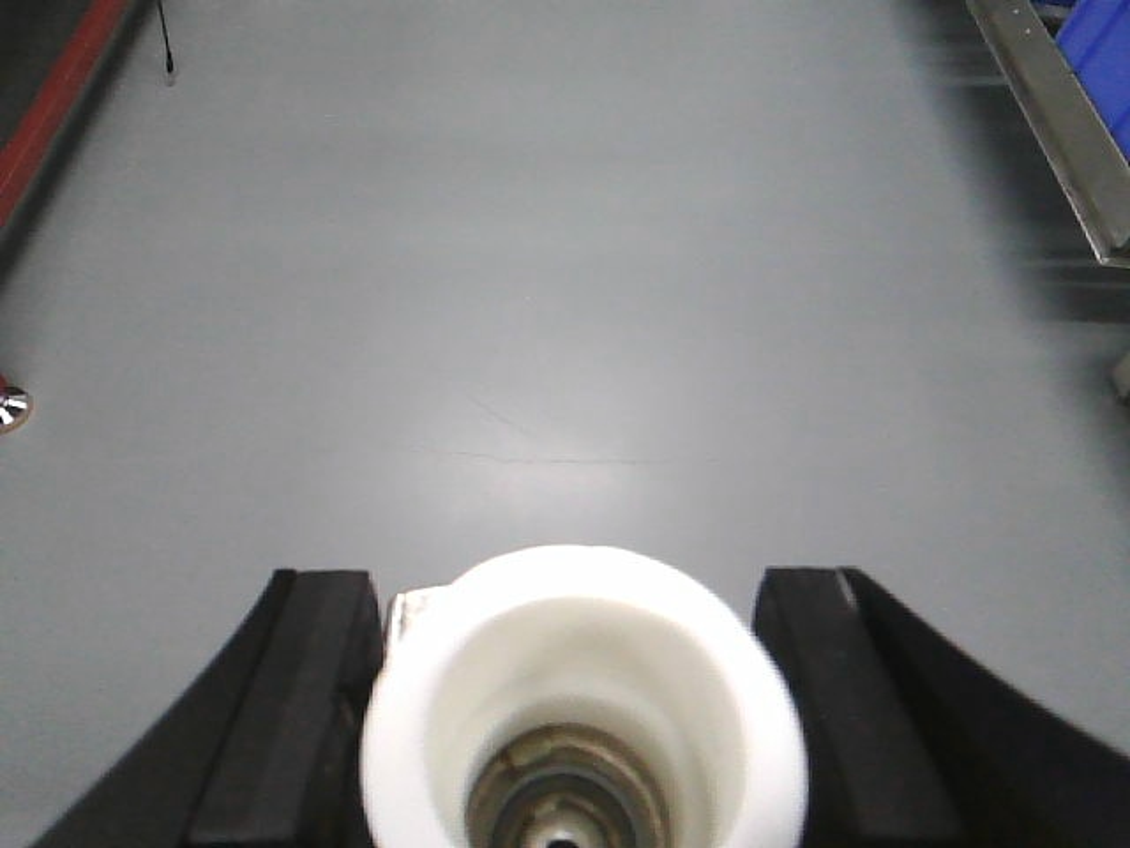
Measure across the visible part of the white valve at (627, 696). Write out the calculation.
True size ≈ 4.5 cm
Opposite edges: (373, 696), (788, 696)
Apparent size = 788 − 373 = 415 px
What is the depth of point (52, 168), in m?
1.681
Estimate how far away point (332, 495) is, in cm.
131.9
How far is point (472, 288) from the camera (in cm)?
157.0
